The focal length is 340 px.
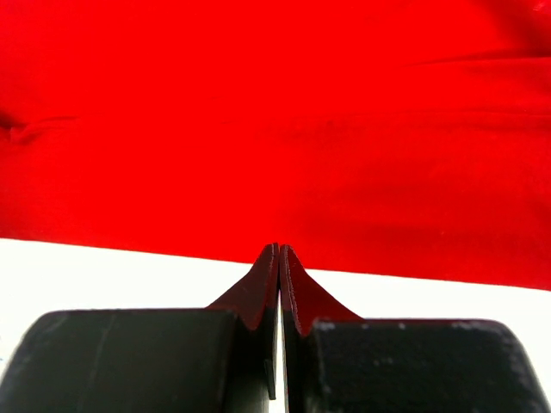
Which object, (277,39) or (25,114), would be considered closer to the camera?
(277,39)

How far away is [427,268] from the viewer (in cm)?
19.9

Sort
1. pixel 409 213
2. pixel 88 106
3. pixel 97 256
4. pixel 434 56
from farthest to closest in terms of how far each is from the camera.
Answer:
pixel 97 256, pixel 88 106, pixel 409 213, pixel 434 56

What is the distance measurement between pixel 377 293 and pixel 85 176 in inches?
8.62

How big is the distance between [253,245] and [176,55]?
0.127m

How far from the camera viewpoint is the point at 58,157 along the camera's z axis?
246mm

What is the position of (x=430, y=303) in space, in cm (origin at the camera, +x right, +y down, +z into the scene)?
(9.0, 5.5, 20.4)

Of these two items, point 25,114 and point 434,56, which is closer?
point 434,56

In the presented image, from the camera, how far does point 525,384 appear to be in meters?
0.030

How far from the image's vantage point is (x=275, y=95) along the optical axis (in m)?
0.194

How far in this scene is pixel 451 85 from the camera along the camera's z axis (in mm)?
170

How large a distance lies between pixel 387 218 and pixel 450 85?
77 millimetres

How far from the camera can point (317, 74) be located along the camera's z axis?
0.185 m

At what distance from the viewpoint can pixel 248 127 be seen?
0.203m

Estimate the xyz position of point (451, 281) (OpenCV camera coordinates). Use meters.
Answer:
(0.099, 0.041, 0.197)

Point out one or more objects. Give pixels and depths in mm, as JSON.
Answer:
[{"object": "red cloth", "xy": [275, 103], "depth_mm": 195}]

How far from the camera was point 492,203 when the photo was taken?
180mm

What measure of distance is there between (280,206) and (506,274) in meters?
0.135
